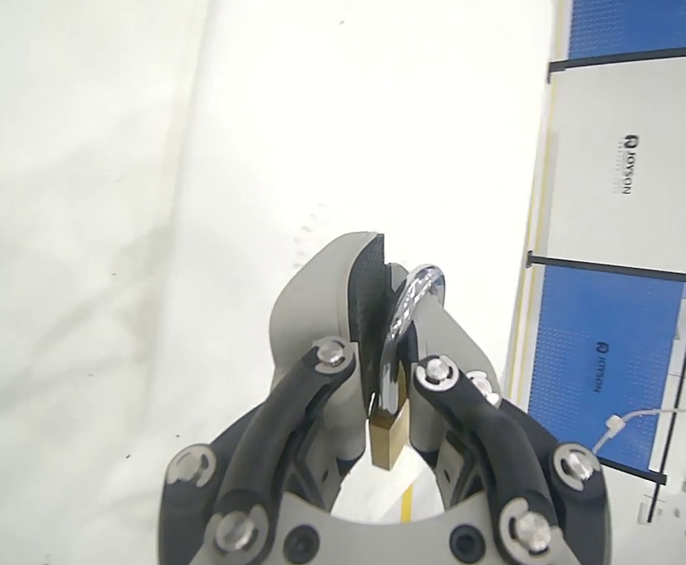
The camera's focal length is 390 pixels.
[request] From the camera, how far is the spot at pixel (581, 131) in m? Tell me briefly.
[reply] About 2.54 m.
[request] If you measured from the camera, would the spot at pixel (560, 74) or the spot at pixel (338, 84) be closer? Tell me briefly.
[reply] Going with the spot at pixel (338, 84).
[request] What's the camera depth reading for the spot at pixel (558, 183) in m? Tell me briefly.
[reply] I'd estimate 2.71 m.
